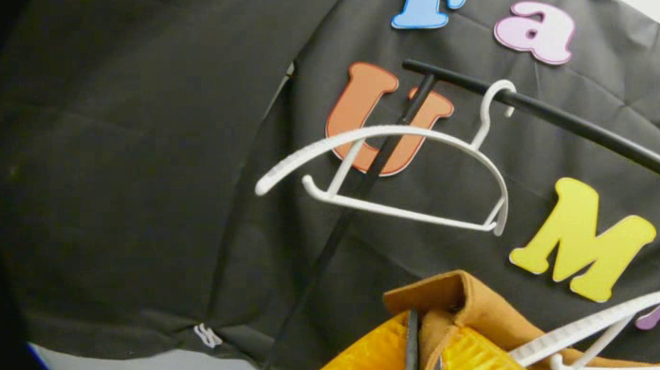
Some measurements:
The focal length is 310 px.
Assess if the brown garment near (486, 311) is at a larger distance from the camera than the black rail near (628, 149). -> No
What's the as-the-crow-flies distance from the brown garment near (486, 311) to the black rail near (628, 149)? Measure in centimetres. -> Roughly 18.6 cm
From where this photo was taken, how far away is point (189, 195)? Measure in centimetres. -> Roughly 77.1 cm
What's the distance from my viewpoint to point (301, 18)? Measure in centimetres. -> Roughly 71.5 cm
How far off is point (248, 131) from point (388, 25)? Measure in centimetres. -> Roughly 49.2 cm
